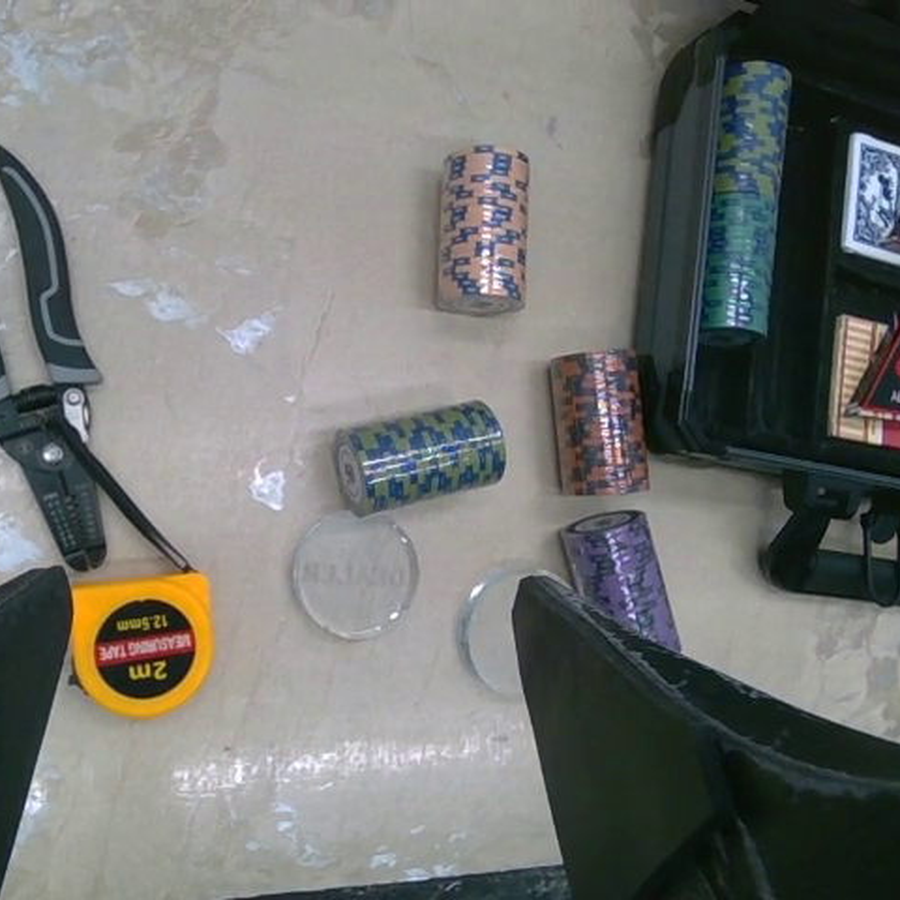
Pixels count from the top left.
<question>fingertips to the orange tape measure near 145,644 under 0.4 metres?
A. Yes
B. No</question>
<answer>A.</answer>
